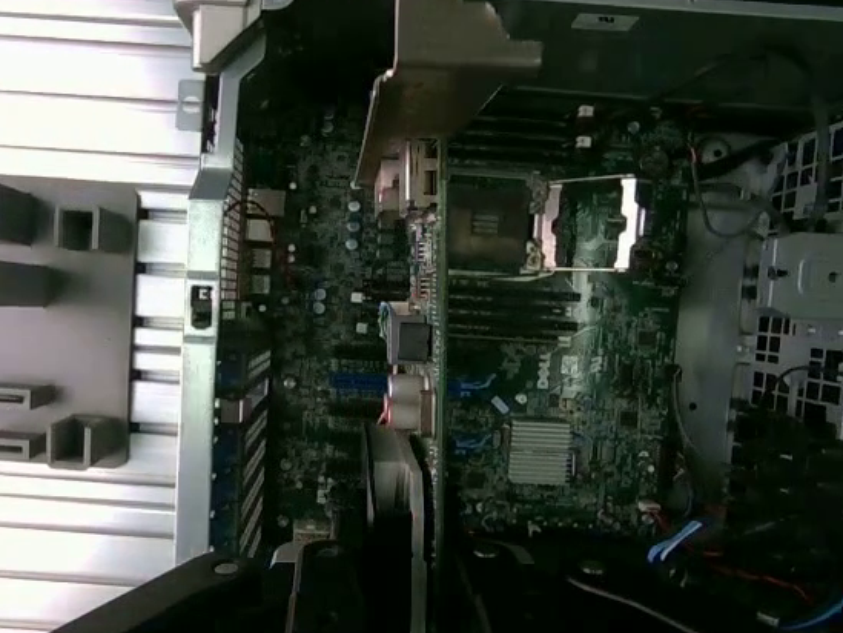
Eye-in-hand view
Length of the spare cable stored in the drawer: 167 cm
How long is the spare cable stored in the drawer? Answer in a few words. 167 cm
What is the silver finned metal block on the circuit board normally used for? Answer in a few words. Drawing heat away from a chip
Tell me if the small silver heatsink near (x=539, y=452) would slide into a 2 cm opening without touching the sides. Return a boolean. False
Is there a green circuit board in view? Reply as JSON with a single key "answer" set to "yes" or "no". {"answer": "yes"}
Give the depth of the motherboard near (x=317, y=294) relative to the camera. 42.0 cm
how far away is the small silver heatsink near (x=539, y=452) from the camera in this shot 42.6 cm
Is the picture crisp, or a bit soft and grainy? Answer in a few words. A bit soft and grainy
